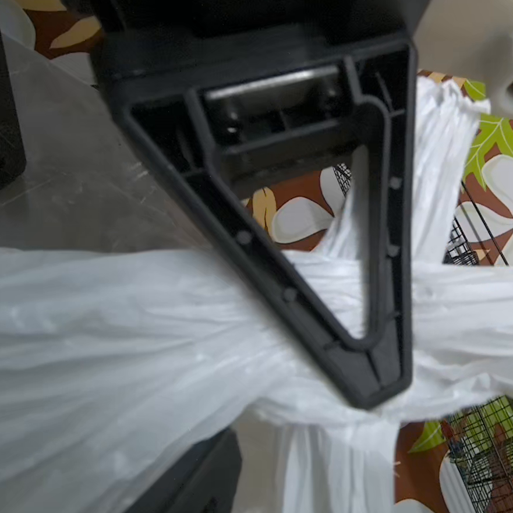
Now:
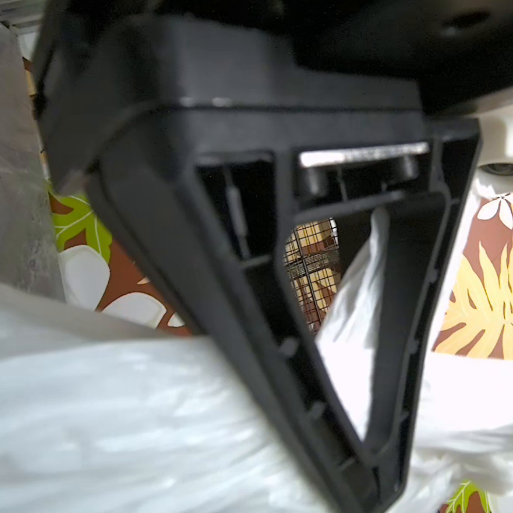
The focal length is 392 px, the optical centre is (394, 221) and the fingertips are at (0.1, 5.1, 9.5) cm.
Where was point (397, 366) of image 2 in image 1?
[375, 267]
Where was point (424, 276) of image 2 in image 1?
[381, 181]
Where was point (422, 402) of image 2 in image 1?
[420, 306]
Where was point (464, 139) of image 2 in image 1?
[388, 53]
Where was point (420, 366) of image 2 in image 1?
[405, 269]
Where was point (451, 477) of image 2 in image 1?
[475, 384]
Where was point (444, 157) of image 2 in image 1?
[364, 74]
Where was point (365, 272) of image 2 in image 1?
[348, 201]
